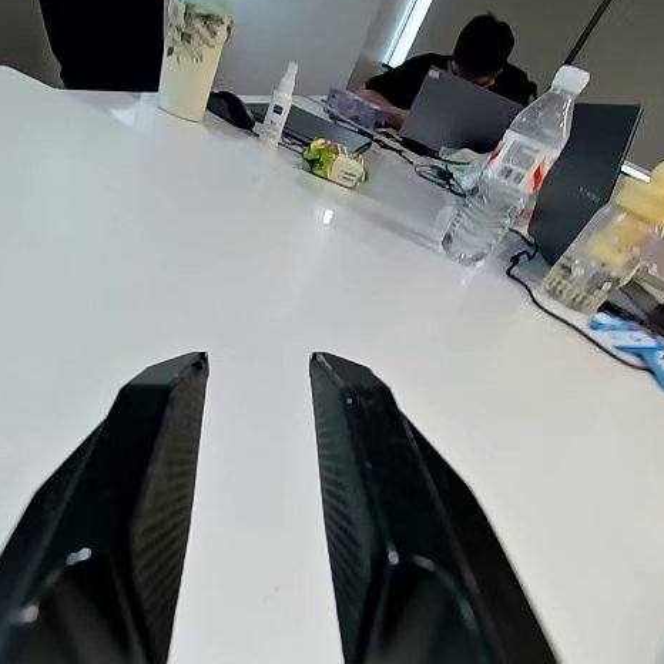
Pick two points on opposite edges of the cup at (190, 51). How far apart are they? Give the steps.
Physical size: about 7.6 cm
Edges: (165, 48), (220, 55)
Size in pixels = sqrt((220 - 165)^2 + (55 - 48)^2) = 55 px
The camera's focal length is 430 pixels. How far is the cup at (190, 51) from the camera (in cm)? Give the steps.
Depth = focal length * physical size / size in pixels = 430 * 7.6 / 55 = 59.4 cm
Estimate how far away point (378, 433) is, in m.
0.07
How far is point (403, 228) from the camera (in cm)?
58.7
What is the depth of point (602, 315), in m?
0.55
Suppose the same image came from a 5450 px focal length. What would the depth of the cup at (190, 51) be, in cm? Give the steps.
Depth = focal length * physical size / size in pixels = 5450 * 7.6 / 55 = 753.1 cm
